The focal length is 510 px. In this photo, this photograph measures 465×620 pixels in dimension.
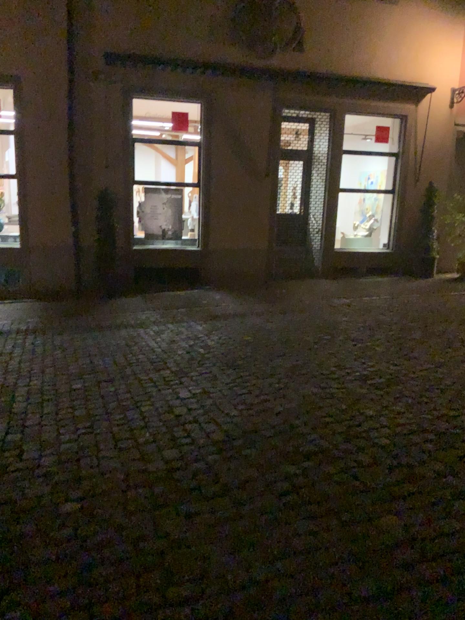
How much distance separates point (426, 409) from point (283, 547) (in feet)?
7.08

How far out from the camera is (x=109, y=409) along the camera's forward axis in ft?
13.9

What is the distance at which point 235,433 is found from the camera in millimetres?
3727

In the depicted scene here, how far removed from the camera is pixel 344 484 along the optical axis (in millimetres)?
2957

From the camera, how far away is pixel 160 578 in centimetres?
222

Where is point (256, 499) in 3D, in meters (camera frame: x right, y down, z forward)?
(0.14, 1.08, 2.83)

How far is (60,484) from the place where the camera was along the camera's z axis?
3.05m

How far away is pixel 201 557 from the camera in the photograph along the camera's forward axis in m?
2.35

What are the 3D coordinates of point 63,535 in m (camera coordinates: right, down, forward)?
(-0.84, 1.15, 2.55)

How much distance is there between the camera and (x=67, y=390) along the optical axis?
15.5 ft

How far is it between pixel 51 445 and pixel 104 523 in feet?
3.63

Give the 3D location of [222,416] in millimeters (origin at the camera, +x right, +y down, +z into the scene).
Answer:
(-69, 895, 4055)

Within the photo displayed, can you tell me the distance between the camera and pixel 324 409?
13.7ft

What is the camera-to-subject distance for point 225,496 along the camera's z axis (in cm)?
286

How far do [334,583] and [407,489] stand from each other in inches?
36.2
